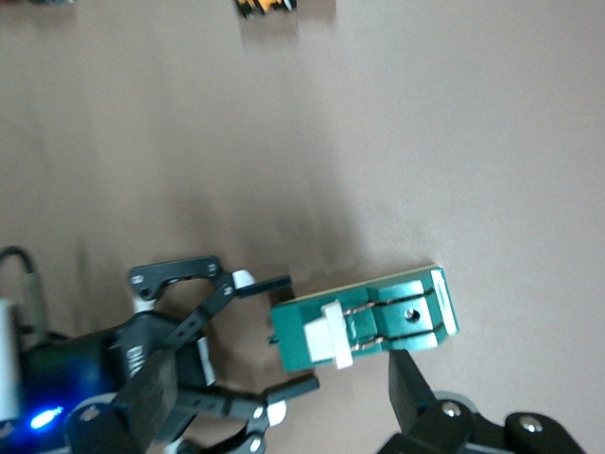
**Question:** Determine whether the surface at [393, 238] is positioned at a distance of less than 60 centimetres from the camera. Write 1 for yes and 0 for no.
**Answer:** 1

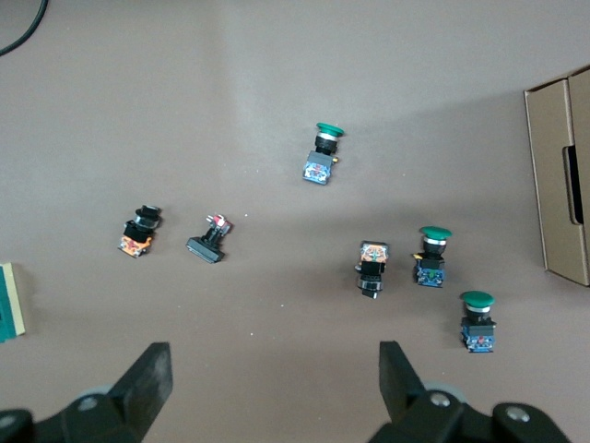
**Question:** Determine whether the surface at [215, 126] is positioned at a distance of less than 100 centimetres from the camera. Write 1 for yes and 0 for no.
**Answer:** 1

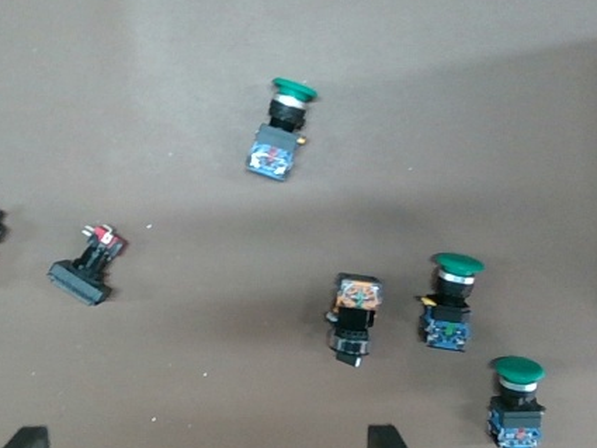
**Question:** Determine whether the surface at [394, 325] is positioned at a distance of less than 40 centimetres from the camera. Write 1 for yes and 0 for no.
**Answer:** 0

